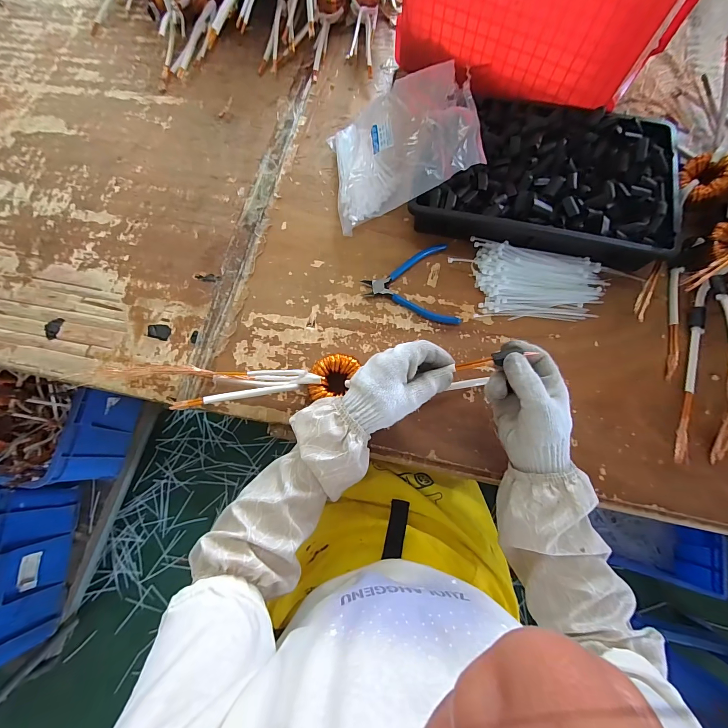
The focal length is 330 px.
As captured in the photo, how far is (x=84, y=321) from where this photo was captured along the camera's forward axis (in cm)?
49.2

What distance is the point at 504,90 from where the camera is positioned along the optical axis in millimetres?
564

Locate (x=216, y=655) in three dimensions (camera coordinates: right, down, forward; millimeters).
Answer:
(-109, 215, 246)

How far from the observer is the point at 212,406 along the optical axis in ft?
1.482

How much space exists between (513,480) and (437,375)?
5.50 inches

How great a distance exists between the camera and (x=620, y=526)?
104.0cm

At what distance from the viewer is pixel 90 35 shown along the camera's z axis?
0.686m

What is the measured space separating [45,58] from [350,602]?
1102 millimetres

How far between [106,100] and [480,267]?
2.492ft

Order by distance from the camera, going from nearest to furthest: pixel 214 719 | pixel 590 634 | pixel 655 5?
pixel 214 719, pixel 590 634, pixel 655 5

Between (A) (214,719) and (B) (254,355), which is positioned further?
(B) (254,355)

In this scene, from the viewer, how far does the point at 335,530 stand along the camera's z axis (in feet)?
1.550

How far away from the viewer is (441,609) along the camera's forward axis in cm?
27.2

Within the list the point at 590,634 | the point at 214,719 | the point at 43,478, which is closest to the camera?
the point at 214,719

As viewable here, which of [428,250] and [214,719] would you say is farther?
[428,250]

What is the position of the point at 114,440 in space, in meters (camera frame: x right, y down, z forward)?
(-0.702, 0.215, 0.939)

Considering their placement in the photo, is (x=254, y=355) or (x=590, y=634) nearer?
(x=590, y=634)

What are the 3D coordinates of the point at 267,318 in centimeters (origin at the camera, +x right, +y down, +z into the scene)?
(-14.2, -6.7, 49.0)

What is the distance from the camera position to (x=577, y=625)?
31.8cm

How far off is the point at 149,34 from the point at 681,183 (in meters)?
1.008

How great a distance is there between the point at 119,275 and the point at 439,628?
23.93 inches

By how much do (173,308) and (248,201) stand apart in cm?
21.5

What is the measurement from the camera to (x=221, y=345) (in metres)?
0.476
